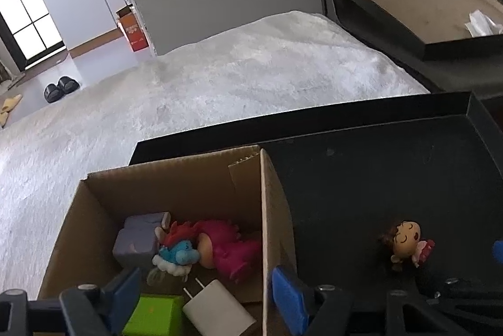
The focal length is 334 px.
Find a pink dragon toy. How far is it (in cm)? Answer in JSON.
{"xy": [228, 245], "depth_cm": 25.0}
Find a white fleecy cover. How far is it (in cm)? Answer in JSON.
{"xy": [167, 86], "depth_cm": 56.3}
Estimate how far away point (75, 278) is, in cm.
23.0
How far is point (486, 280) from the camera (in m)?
0.190
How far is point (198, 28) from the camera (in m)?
1.479
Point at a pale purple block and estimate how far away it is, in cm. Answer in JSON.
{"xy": [136, 241], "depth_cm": 26.2}
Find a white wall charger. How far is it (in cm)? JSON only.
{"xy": [218, 316], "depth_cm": 22.4}
